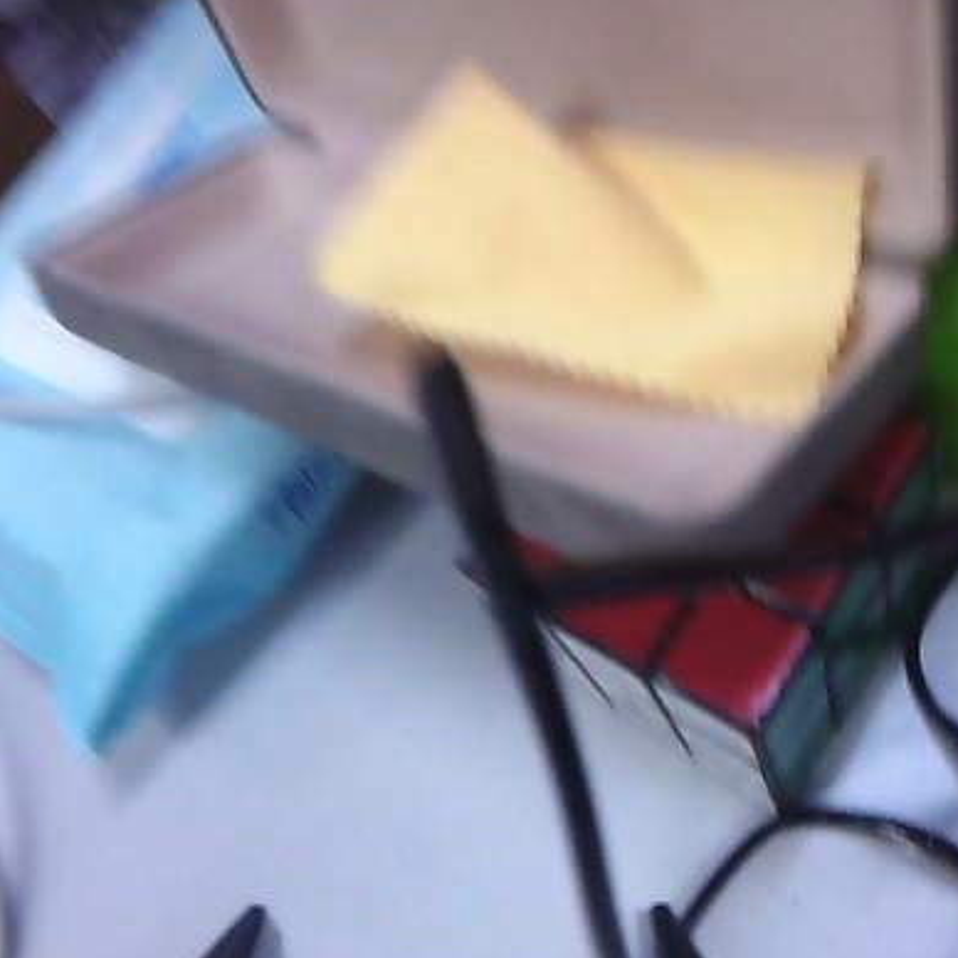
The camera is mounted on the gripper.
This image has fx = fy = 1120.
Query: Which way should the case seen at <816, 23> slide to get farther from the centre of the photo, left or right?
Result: right
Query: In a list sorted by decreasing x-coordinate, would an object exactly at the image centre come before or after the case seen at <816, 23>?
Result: after
